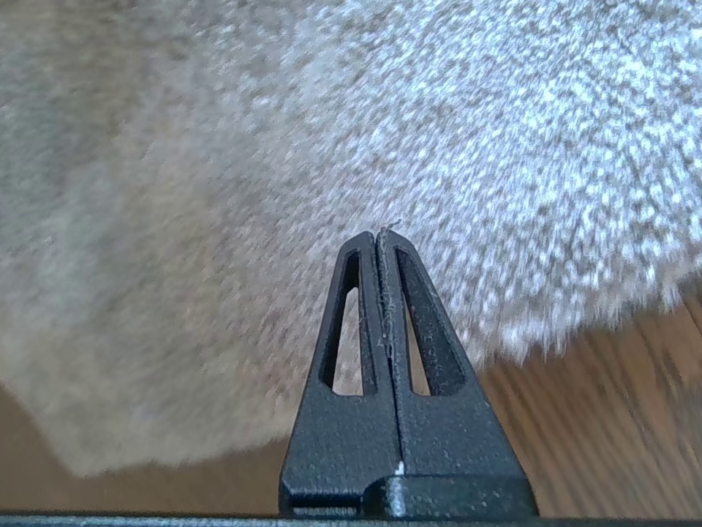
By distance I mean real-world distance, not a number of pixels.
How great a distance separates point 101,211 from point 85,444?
6.39 inches

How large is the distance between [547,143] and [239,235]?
0.312ft

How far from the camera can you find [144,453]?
239mm

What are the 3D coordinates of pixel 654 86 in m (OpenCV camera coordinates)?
(0.067, -0.039, 0.106)

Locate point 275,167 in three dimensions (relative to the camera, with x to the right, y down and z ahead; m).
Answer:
(-0.023, -0.029, 0.142)

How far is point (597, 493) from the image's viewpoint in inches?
5.72

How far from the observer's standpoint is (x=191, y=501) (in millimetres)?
258

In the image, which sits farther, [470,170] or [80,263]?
[80,263]

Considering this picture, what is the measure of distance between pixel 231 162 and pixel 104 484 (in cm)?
25.9

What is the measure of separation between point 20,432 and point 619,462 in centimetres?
36.2

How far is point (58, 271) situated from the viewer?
0.673 feet

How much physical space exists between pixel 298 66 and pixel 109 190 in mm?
88

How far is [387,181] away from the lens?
129 millimetres

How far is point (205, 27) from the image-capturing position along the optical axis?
0.438 ft

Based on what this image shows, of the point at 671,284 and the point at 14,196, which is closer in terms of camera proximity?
the point at 671,284

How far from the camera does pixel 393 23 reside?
118 mm

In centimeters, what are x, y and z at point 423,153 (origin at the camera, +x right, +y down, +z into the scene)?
(1.9, -2.9, 12.4)

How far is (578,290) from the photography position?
11.8 centimetres

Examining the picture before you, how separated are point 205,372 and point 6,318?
135 mm

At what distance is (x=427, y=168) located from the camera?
124 millimetres

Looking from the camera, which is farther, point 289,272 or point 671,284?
point 289,272
